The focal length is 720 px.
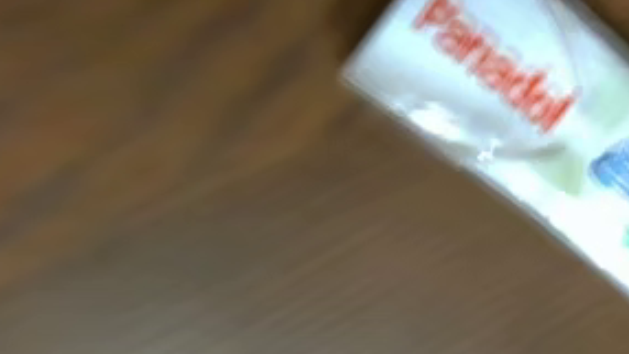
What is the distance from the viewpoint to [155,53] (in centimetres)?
21.0

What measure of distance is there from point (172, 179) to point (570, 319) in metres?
0.13

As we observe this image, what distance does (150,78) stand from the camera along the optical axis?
211 millimetres

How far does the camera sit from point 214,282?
0.22 metres

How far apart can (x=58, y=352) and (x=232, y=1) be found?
116 millimetres

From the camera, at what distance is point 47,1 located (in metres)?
0.21

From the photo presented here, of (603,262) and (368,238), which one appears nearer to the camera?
(603,262)

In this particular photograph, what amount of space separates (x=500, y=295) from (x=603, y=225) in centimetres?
4.4

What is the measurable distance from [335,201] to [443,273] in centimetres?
4.2

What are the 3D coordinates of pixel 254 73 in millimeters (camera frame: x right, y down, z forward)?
(-17, -29, 212)

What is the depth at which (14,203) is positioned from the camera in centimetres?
21.2

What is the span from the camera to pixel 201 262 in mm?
217

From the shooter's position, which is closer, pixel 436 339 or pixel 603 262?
pixel 603 262

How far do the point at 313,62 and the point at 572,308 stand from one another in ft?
0.38

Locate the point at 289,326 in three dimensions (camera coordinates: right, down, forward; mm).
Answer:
(-7, 47, 221)

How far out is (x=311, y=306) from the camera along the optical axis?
0.724ft

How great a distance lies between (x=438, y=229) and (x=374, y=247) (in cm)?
2.1

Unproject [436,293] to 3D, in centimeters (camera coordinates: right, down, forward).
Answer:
(3.9, 3.7, 22.3)

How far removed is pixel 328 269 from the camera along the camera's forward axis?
0.22 metres

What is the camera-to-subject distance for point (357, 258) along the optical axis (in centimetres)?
22.0
